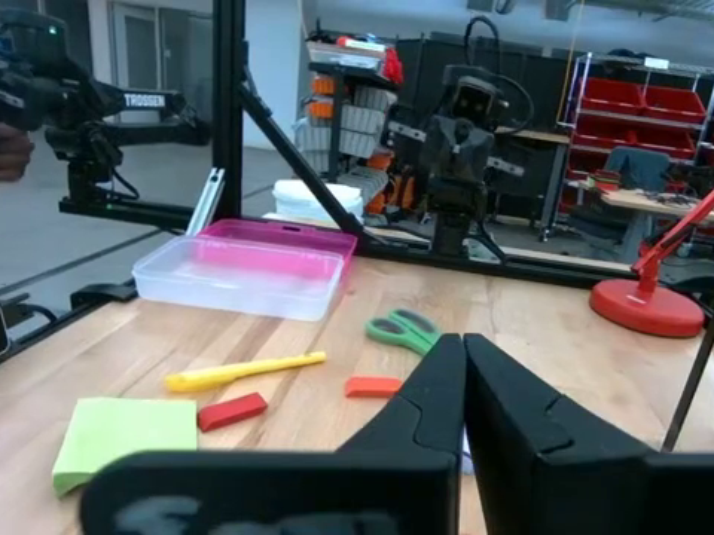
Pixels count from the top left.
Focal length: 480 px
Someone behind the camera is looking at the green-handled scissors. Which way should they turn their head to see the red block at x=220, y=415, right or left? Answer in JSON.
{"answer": "left"}
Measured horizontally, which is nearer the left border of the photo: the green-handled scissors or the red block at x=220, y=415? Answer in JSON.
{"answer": "the red block"}
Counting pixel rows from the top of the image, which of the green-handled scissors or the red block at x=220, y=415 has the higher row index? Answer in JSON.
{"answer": "the red block"}
